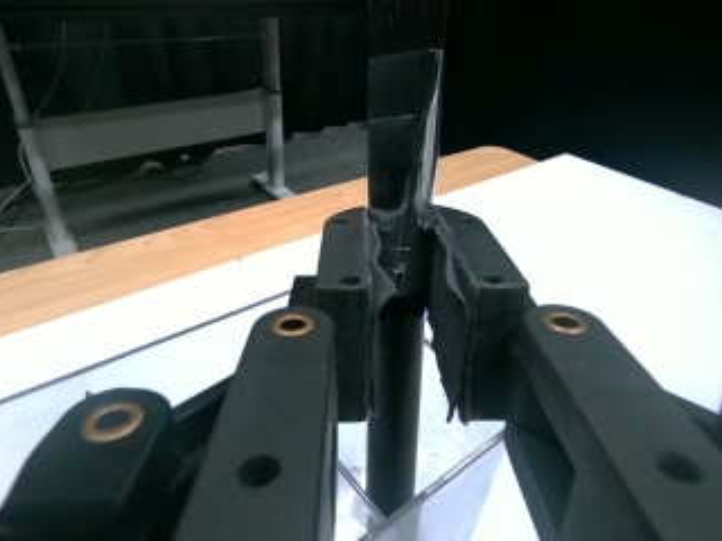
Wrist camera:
Input: If you measured straight from the spot at column 393, row 21 to the box at column 441, row 483 with a ruler, what would you get? Use m. Roughly is fine.
Output: 0.1 m
Input: Compare the depth of the stick at column 400, row 170 and the spot at column 348, row 34; which is closer to the camera?
A: the stick at column 400, row 170 B: the spot at column 348, row 34
Output: A
Input: Calculate the distance from the stick at column 400, row 170 to the spot at column 253, row 176.
A: 4.1 m B: 1.9 m
Output: B
Input: Is it the case that the box at column 441, row 483 is closer to the camera than the spot at column 120, row 91?
A: Yes B: No
Output: A
